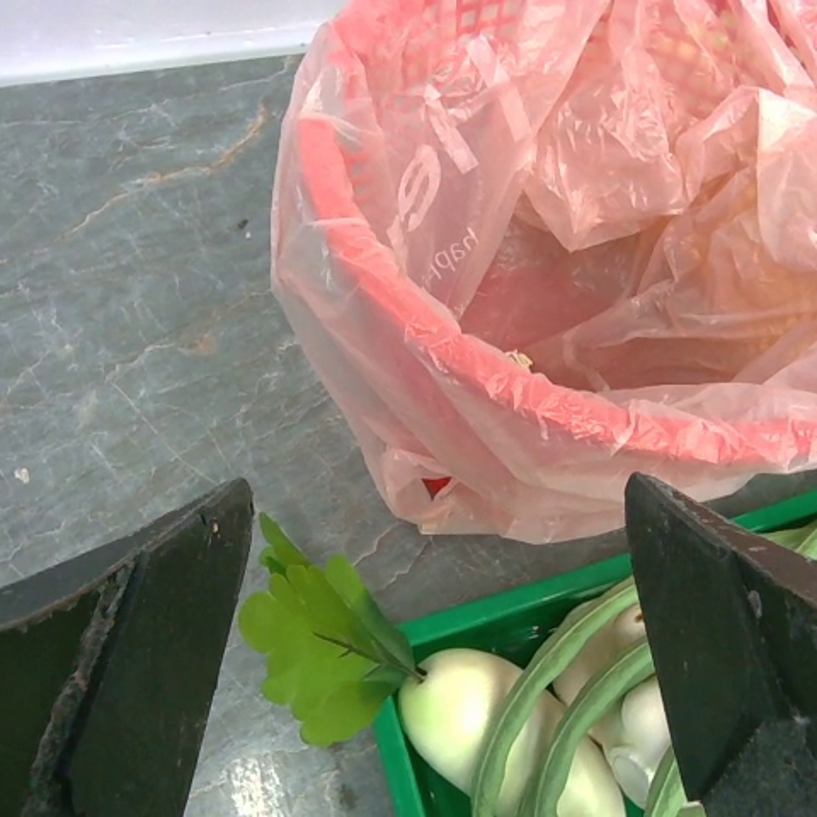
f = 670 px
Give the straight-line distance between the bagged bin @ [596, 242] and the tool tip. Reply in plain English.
The fingertips are 237 mm from the bagged bin @ [596, 242].
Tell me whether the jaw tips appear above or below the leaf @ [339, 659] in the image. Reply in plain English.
The jaw tips appear above the leaf @ [339, 659] in the image.
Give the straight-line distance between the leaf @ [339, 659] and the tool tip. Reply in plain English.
The fingertips are 141 mm from the leaf @ [339, 659].
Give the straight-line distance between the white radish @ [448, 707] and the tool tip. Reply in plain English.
The fingertips are 168 mm from the white radish @ [448, 707].
